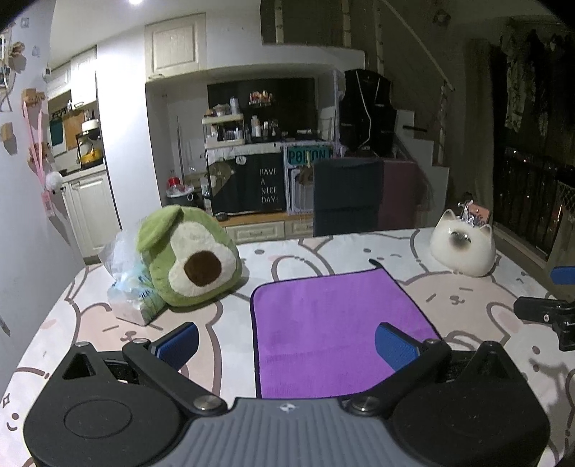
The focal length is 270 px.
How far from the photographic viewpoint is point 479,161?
228.1 centimetres

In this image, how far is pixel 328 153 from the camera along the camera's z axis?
78.67 inches

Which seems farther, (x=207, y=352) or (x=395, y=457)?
(x=207, y=352)

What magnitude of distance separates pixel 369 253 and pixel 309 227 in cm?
165.8

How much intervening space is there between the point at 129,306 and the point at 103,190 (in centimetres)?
203.4

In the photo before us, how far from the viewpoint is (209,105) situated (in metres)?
2.006

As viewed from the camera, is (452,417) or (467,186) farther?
(467,186)

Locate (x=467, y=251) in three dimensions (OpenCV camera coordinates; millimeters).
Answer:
(398, -24, 494)

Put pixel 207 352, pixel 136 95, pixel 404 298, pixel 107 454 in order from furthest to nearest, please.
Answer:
pixel 136 95 → pixel 404 298 → pixel 207 352 → pixel 107 454

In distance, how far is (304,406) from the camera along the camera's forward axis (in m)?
0.060

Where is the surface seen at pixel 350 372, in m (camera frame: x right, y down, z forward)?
(0.086, 0.149, 0.336)

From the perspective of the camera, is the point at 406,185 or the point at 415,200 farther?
the point at 415,200

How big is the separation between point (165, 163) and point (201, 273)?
2.007 m

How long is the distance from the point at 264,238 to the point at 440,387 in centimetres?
222.3

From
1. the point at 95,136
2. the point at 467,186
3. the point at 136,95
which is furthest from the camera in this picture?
the point at 467,186

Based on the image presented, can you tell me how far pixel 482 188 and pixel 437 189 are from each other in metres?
0.757

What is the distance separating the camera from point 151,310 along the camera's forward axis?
1.417 ft

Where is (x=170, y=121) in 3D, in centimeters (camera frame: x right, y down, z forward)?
(-105.1, -127.7, 202.1)

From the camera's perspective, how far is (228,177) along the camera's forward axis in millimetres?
2064

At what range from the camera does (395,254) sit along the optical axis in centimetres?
60.7

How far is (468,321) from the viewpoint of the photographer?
0.396 metres

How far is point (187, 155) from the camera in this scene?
2230mm

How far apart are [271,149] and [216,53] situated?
89.7cm
